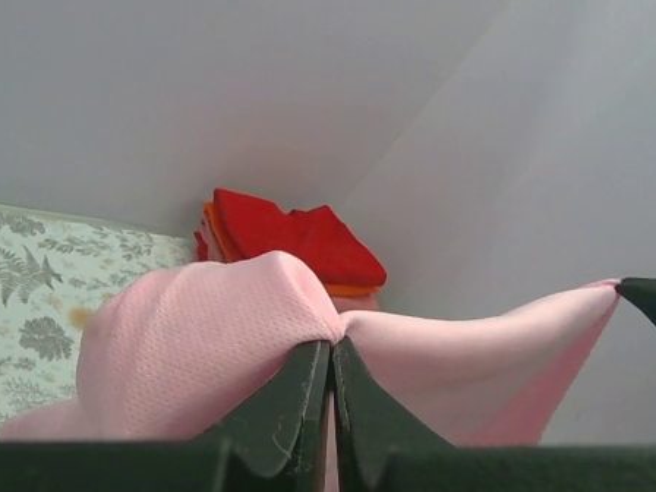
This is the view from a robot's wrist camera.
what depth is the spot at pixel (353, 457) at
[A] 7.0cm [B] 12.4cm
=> [A] 7.0cm
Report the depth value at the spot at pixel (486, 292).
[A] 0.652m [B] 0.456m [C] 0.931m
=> [C] 0.931m
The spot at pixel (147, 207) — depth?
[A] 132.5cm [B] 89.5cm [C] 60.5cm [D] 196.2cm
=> [B] 89.5cm
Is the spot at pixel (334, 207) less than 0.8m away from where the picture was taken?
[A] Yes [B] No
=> [B] No
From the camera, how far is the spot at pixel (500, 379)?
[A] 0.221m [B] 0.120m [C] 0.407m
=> [A] 0.221m
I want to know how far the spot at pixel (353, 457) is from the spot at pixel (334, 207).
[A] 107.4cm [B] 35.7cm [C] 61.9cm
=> [A] 107.4cm
